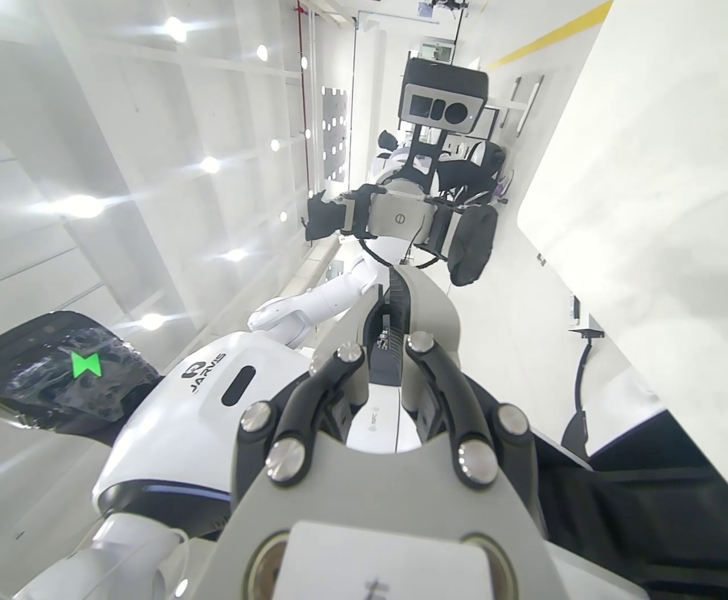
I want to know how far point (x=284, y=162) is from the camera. 6351 mm.
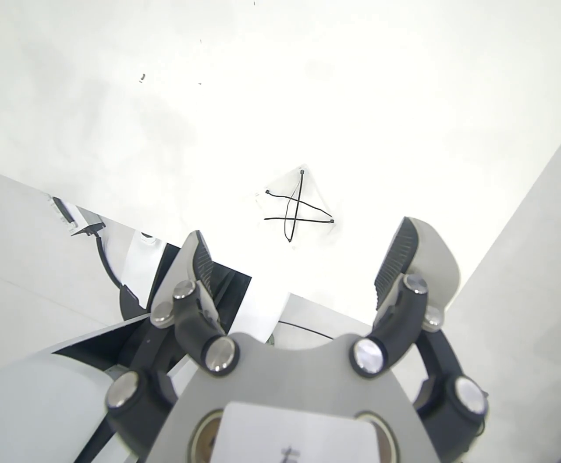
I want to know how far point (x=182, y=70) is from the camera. 250 mm.
